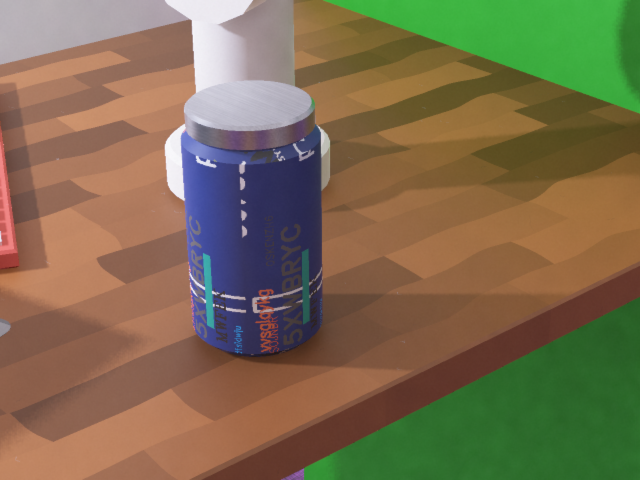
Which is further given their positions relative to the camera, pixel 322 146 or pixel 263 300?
pixel 322 146

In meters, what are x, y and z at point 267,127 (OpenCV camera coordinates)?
(-0.028, -0.060, 0.656)

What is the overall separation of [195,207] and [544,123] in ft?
1.446

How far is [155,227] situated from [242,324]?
0.622 feet

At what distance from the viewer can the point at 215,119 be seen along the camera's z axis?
664 millimetres

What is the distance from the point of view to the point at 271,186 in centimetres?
66.9

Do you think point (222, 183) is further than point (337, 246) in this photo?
No

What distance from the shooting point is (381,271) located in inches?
32.05

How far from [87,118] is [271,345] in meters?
0.415

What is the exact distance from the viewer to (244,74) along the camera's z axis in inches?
34.01

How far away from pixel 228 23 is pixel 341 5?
503mm

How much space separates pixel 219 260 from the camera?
2.272ft

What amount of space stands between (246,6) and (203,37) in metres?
0.060

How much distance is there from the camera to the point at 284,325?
28.04 inches

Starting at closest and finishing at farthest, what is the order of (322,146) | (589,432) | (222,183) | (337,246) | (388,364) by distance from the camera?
(222,183) < (388,364) < (337,246) < (322,146) < (589,432)

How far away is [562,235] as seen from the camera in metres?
0.857

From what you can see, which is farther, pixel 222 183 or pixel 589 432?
pixel 589 432

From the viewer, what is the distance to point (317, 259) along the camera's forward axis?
71.6 cm

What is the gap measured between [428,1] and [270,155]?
23.78 inches

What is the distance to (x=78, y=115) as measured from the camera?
1.062 m

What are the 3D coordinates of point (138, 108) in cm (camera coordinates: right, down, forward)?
(-15.9, -11.5, 107.5)

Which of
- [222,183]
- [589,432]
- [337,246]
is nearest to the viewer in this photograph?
[222,183]

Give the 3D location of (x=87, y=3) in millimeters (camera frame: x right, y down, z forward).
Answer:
(-279, -284, 1474)
